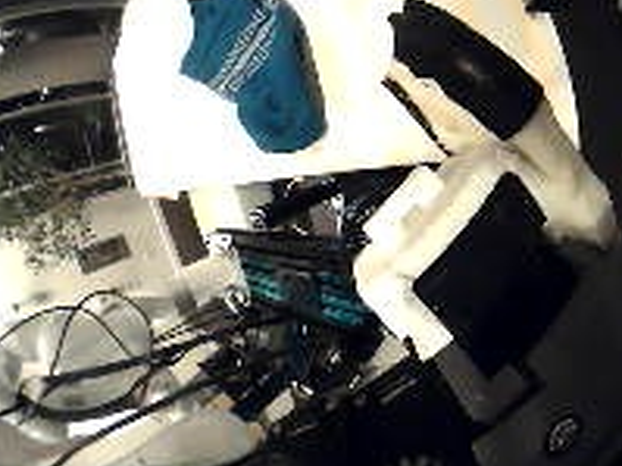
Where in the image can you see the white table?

(226, 120)

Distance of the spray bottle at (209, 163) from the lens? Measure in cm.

I don't see the spray bottle anywhere in the frame.

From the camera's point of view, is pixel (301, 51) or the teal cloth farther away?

The teal cloth sits farther back.

